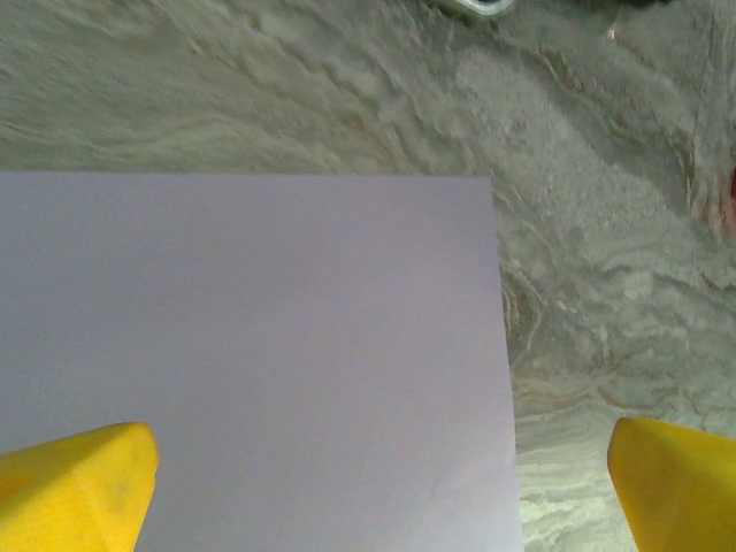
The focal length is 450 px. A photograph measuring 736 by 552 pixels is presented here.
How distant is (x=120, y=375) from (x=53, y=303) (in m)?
0.03

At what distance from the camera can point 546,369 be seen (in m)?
0.21

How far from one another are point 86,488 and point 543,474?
7.73 inches

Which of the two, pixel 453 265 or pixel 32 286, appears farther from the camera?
pixel 453 265

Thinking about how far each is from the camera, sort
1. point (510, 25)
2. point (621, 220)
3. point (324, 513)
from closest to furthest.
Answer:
point (324, 513) < point (510, 25) < point (621, 220)

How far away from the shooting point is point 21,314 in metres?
0.14

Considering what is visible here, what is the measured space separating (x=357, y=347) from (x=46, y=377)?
104 mm

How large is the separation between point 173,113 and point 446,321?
133mm

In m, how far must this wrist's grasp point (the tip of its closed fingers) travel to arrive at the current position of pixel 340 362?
0.08

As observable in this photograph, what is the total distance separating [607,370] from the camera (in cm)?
23.0

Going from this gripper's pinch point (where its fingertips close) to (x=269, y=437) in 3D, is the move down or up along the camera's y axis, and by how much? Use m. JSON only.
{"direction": "down", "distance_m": 0.024}

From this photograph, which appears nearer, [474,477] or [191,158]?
[191,158]

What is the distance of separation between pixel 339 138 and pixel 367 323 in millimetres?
75

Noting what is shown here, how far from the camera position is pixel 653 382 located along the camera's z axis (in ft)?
0.80

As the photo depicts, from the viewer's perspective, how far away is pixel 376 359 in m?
0.18

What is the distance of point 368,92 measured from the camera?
0.19m

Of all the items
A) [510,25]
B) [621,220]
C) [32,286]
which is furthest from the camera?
[621,220]

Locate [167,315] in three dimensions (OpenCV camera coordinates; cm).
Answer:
(-7.1, 1.3, 15.4)

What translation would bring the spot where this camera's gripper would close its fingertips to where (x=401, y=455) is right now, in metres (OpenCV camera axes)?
(0.010, 0.038, 0.091)

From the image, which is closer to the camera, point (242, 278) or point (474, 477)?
point (242, 278)

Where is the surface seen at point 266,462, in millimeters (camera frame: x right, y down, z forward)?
(-39, 68, 163)

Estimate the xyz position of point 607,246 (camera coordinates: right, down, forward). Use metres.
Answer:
(0.123, -0.016, 0.235)

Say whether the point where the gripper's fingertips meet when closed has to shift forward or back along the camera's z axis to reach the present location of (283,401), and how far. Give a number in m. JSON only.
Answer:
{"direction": "forward", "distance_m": 0.074}

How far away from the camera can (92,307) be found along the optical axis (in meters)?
0.14

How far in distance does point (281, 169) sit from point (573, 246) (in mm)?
148

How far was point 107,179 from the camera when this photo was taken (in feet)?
0.49

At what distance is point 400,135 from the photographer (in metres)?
0.19
